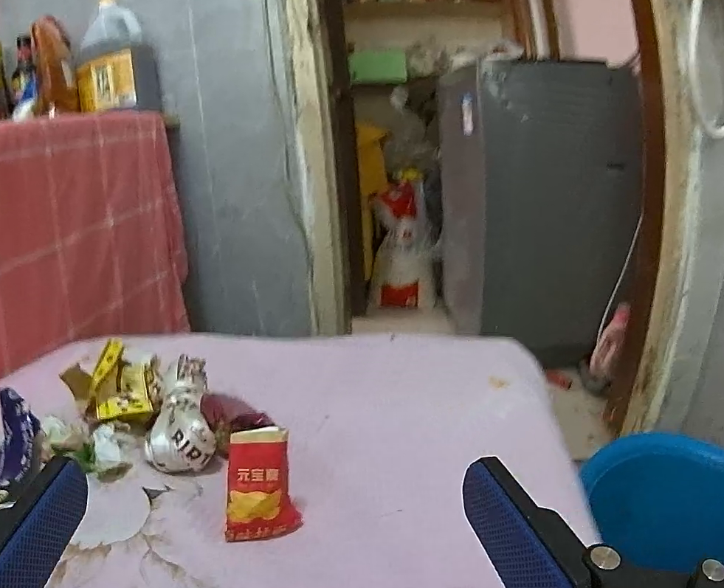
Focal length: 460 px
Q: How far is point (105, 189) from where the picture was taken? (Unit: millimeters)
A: I'd estimate 494mm.
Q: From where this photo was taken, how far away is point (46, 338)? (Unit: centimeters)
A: It's roughly 40.2cm from the lens.
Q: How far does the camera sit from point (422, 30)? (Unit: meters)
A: Point (422, 30) sits about 1.778m away.
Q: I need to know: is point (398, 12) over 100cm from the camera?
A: Yes
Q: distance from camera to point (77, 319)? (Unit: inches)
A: That's 18.0in.
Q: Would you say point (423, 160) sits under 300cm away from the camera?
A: Yes
